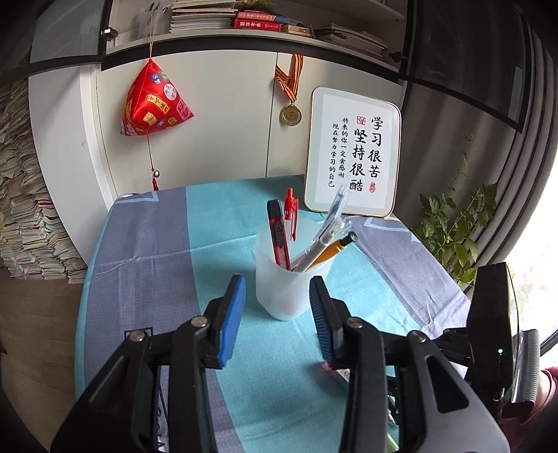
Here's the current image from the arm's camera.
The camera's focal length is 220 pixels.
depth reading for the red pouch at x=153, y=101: 33.9 centimeters
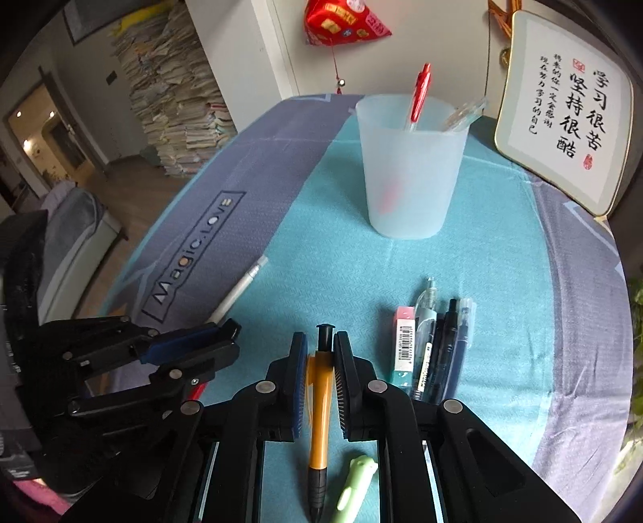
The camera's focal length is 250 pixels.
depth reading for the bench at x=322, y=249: 19.8 centimeters
